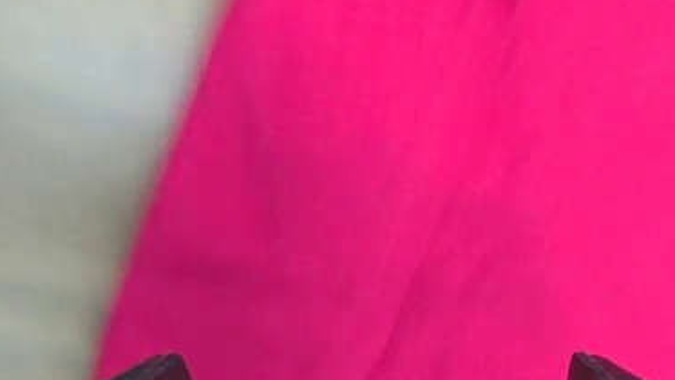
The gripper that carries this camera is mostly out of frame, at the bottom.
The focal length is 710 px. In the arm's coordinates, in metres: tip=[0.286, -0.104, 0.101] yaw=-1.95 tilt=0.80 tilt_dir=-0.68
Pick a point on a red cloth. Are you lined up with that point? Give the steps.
Red cloth: pixel (636, 105)
Going straight down, the gripper lands at: (310, 309)
Error right in the picture ≈ 0.116 m
Error up in the picture ≈ 0.067 m
Picture right, in the arm's axes = (cos(yaw), sin(yaw)) = (cos(-1.95), sin(-1.95)) = (-0.370, -0.929)
Picture up, in the arm's axes = (-sin(yaw), cos(yaw)) = (0.929, -0.370)
Move = error right · picture right + error up · picture up = 0.116 · (-0.370, -0.929) + 0.067 · (0.929, -0.370) = (0.019, -0.133) m
Goal = tip + move = (0.286, -0.104) + (0.019, -0.133) = (0.305, -0.237) m
Length of the move = √(0.019² + (-0.133)²) = 0.134 m
Lined up (within 0.02 m)? 0.134 ≥ 0.02, so no
